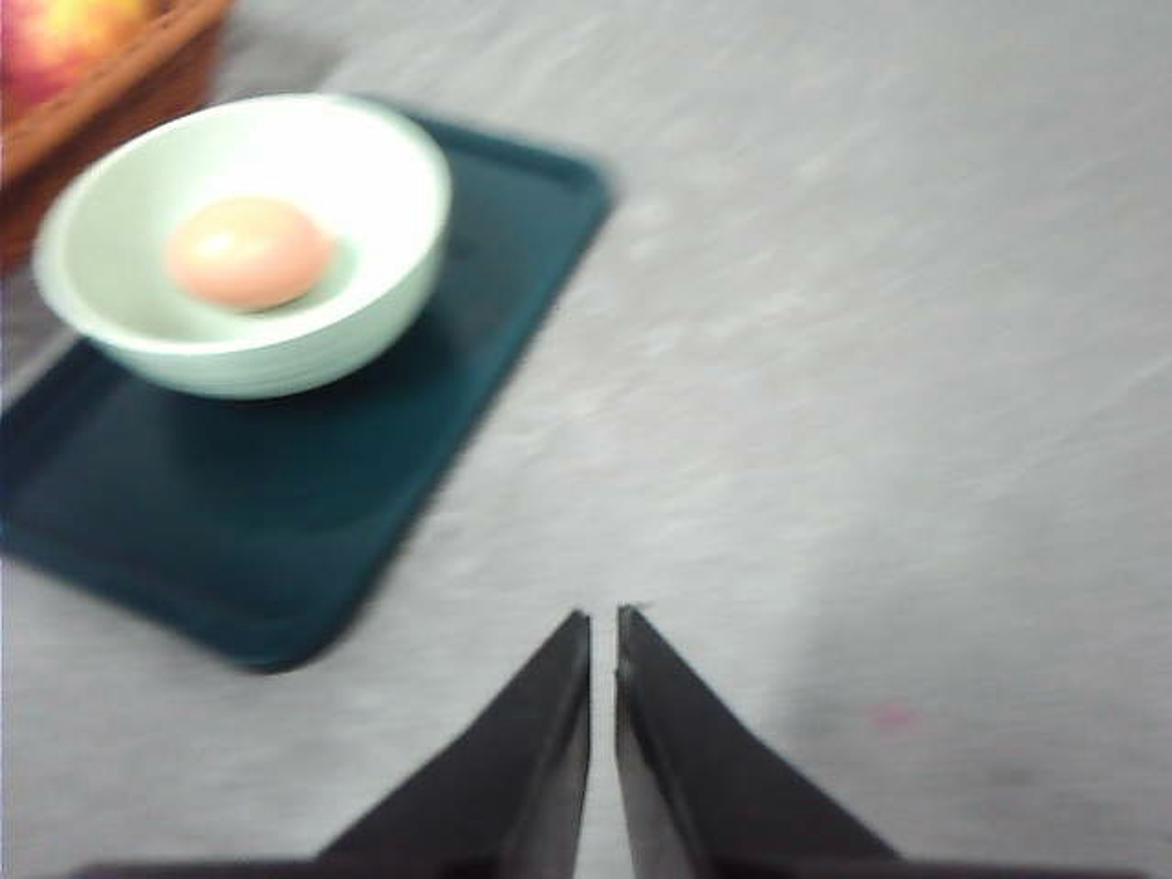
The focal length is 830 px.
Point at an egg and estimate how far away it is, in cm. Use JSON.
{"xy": [249, 251], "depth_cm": 30.9}
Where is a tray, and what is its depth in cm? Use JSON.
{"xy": [242, 522], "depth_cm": 28.7}
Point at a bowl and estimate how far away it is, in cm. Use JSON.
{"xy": [339, 156], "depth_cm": 33.3}
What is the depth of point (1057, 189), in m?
0.407
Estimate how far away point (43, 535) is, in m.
0.283
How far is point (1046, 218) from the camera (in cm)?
39.4
